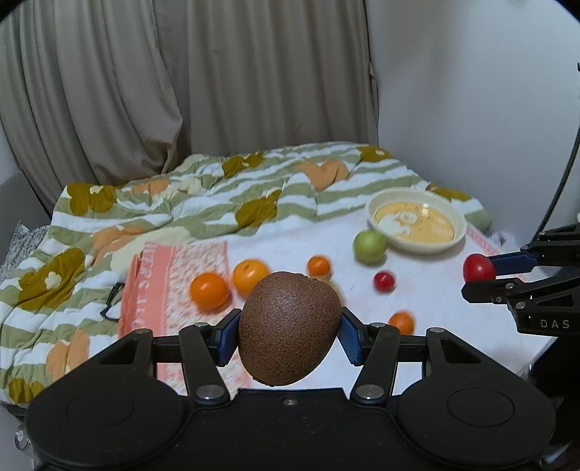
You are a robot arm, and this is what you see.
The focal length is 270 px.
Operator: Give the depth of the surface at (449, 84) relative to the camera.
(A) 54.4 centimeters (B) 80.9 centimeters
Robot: B
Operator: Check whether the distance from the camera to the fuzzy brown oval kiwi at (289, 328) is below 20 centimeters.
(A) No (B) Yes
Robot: B
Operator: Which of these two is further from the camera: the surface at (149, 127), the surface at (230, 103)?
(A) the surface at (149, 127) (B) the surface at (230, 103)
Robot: B
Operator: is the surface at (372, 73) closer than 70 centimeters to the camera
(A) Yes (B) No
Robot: B
